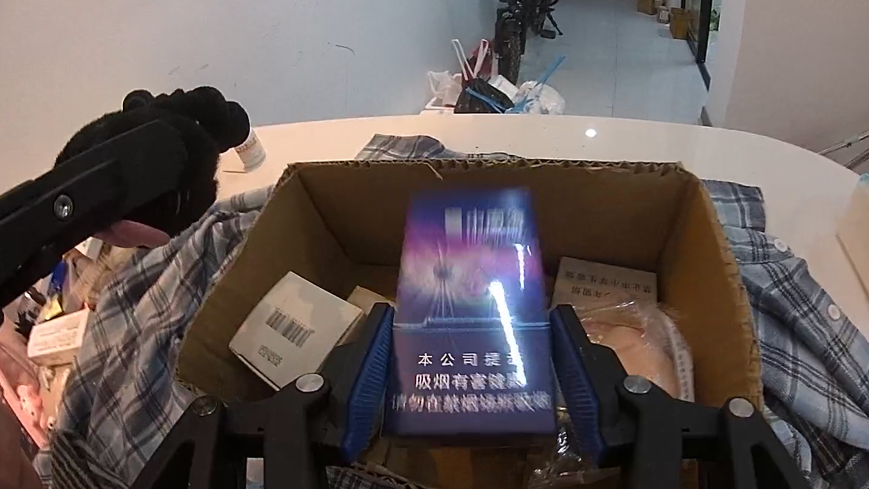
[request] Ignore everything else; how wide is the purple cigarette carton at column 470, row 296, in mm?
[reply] Roughly 47 mm
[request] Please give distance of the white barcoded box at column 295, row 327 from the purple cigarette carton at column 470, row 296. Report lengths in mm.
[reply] Roughly 84 mm
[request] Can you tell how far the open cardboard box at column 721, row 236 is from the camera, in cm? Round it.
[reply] Roughly 12 cm
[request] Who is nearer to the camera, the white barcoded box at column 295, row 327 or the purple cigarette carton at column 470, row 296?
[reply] The purple cigarette carton
